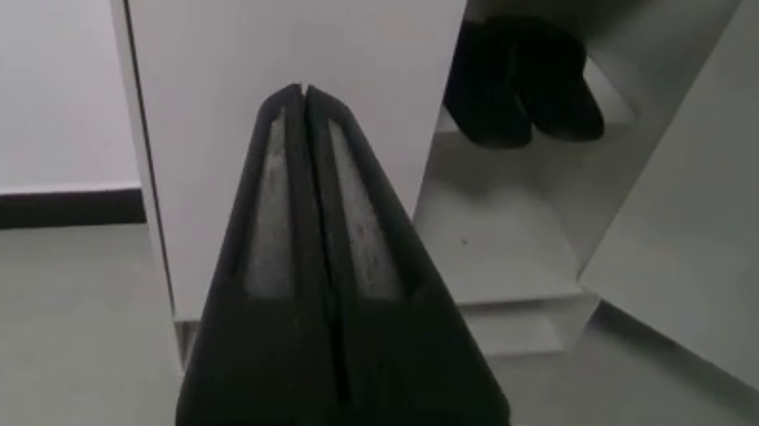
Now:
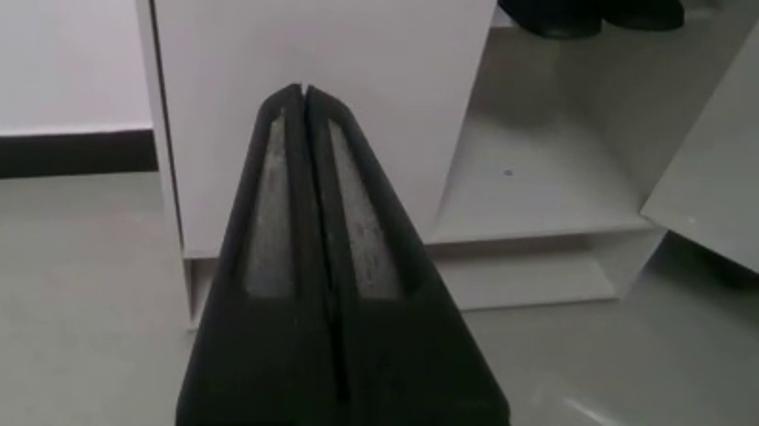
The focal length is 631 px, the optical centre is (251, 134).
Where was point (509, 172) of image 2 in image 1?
[464, 241]
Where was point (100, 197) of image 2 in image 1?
[101, 249]
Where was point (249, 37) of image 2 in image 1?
[226, 159]
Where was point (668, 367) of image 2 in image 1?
[603, 415]
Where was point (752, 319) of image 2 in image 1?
[682, 371]
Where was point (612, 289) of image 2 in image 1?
[559, 343]
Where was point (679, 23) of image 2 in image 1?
[600, 134]
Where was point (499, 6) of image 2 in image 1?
[448, 111]
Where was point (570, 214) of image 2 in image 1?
[515, 282]
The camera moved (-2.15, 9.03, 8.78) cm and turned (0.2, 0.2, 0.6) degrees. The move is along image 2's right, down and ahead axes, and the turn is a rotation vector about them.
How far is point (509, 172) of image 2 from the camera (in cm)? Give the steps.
In image 1: (464, 241)
Lens distortion: small
Without the rotation = (464, 241) rotated by (-0.2, -0.2, -0.6) degrees = (463, 241)
Shift in y = 241 − 172 = 69 px
Pixels from centre = 241 − 134 = 107 px
Depth = (focal length × move down − pixels from centre × move ahead) ÷ shift = (631 × 9.03 − 107 × 8.78) ÷ 69 = (5697.93 − 939.46) ÷ 69 = 4758.47 ÷ 69 = 69.0 cm
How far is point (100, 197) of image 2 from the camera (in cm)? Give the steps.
In image 1: (101, 249)
Lens distortion: small
Without the rotation = (101, 249) rotated by (-0.2, -0.2, -0.6) degrees = (100, 253)
Shift in y = 253 − 197 = 56 px
Pixels from centre = 253 − 134 = 119 px
Depth = (focal length × move down − pixels from centre × move ahead) ÷ shift = (631 × 9.03 − 119 × 8.78) ÷ 56 = (5697.93 − 1044.82) ÷ 56 = 4653.11 ÷ 56 = 83.1 cm
